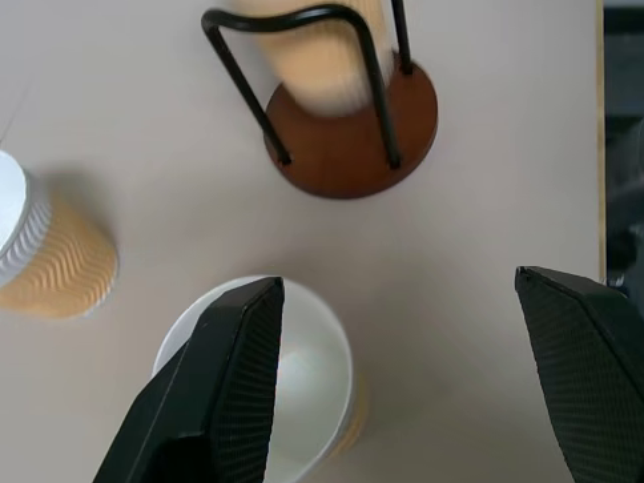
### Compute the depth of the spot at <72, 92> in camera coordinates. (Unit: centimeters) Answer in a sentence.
From the lens, the spot at <72, 92> is about 35.8 centimeters away.

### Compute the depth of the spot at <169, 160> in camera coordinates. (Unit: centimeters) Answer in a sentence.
From the lens, the spot at <169, 160> is about 32.4 centimeters away.

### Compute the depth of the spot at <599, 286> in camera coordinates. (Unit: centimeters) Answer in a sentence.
From the lens, the spot at <599, 286> is about 8.1 centimeters away.

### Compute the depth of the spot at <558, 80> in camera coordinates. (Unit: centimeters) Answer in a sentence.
From the lens, the spot at <558, 80> is about 28.7 centimeters away.

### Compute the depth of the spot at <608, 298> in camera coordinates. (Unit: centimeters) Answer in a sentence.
From the lens, the spot at <608, 298> is about 7.7 centimeters away.

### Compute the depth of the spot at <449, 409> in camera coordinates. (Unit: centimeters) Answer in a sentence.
From the lens, the spot at <449, 409> is about 24.7 centimeters away.

